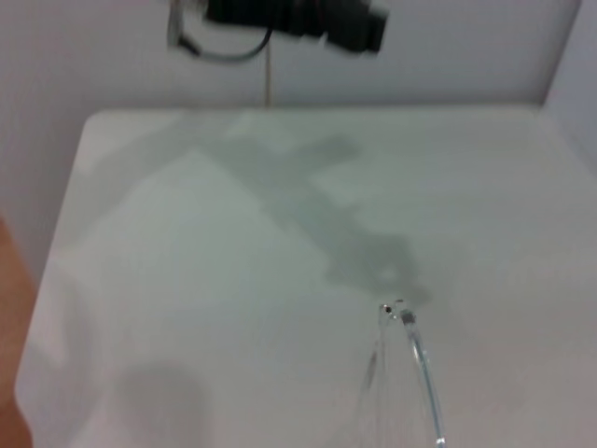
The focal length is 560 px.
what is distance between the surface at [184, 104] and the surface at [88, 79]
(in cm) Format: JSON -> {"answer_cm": 11.9}
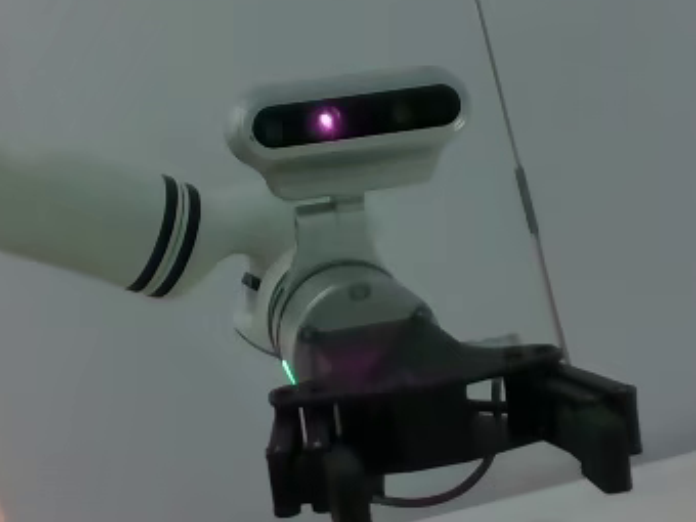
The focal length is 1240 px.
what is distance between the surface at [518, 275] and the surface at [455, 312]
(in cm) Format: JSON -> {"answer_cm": 4.9}
